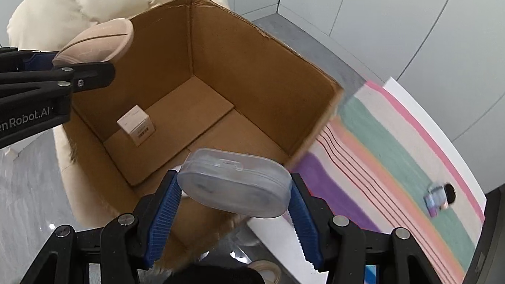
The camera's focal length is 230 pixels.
teleop here, will the small white carton at (137, 124) fit between the pads at 5.2 in open? (Y/N)
=> Y
what depth is the striped cloth at (412, 159) at
Report lengths in inches.
=> 14.9 in
